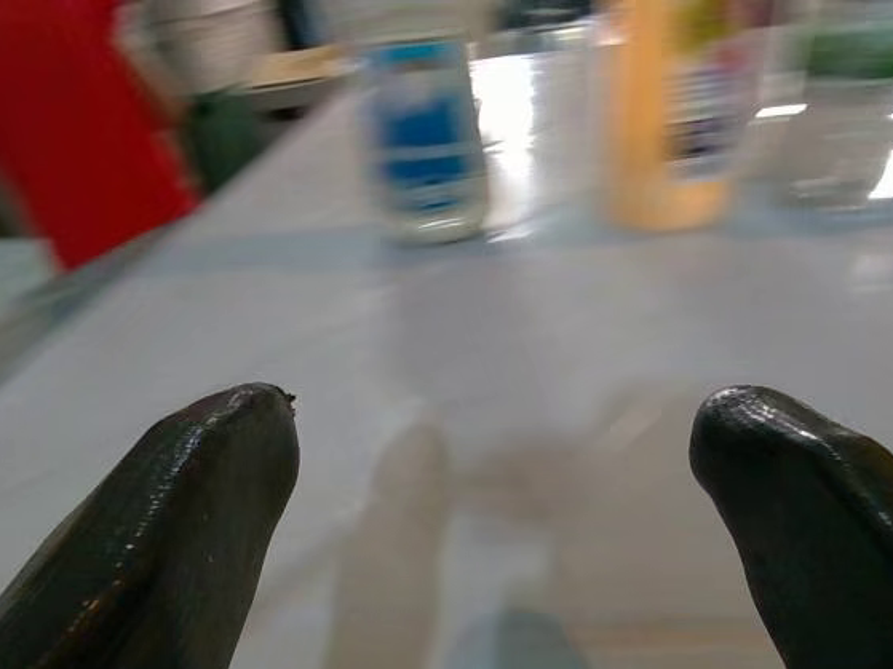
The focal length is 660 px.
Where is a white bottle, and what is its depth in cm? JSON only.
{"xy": [427, 155], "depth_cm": 27.1}
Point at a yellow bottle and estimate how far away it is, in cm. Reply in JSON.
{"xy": [674, 63], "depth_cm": 23.6}
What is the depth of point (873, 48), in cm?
23.7
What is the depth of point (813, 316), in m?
0.220
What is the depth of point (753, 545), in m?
0.089
